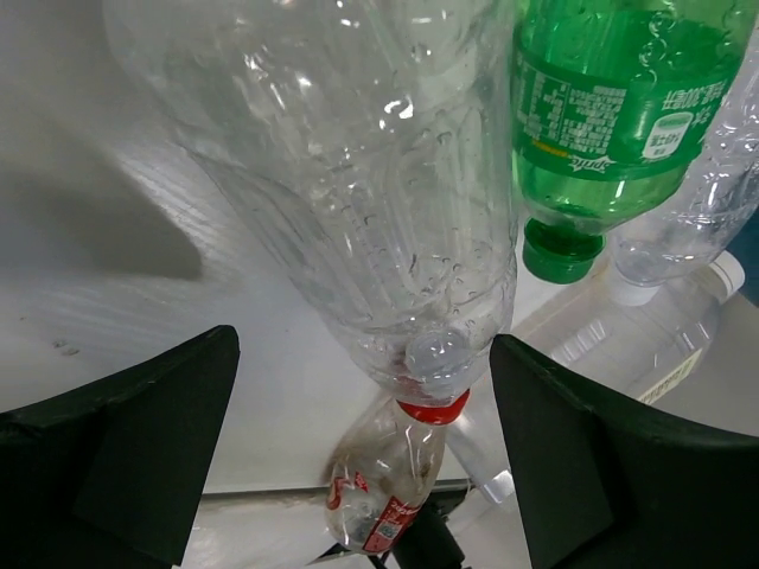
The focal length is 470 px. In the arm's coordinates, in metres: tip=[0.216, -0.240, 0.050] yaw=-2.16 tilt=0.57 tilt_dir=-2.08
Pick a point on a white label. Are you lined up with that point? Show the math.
White label: pixel (670, 382)
Where the gripper would land: (313, 276)
Offset right in the image ~ 0.197 m
Offset up in the image ~ -0.136 m
Image right, in the arm's axes = (cos(yaw), sin(yaw)) = (cos(-2.16), sin(-2.16)) = (-0.556, -0.831)
Image up, in the arm's axes = (-sin(yaw), cos(yaw)) = (0.831, -0.556)
Move = offset right * image right + offset up * image up = 0.197 * (-0.556, -0.831) + (-0.136) * (0.831, -0.556) = (-0.223, -0.088) m
Goal = tip + move = (0.216, -0.240) + (-0.223, -0.088) = (-0.007, -0.328) m
Distance to move = sqrt((-0.223)**2 + (-0.088)**2) = 0.240 m
Lined up (within 0.02 m)? 0.240 >= 0.02, so no
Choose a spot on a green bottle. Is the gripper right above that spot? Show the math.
Green bottle: pixel (623, 82)
Where the gripper would land: (313, 276)
Offset right in the image ~ 0.072 m
Offset up in the image ~ 0.070 m
Image right, in the arm's axes = (cos(yaw), sin(yaw)) = (cos(-2.16), sin(-2.16)) = (-0.556, -0.831)
Image up, in the arm's axes = (-sin(yaw), cos(yaw)) = (0.831, -0.556)
Move = offset right * image right + offset up * image up = 0.072 * (-0.556, -0.831) + 0.070 * (0.831, -0.556) = (0.018, -0.099) m
Goal = tip + move = (0.216, -0.240) + (0.018, -0.099) = (0.234, -0.339) m
Distance to move = sqrt(0.018**2 + (-0.099)**2) = 0.101 m
Lined up (within 0.02 m)? 0.101 >= 0.02, so no
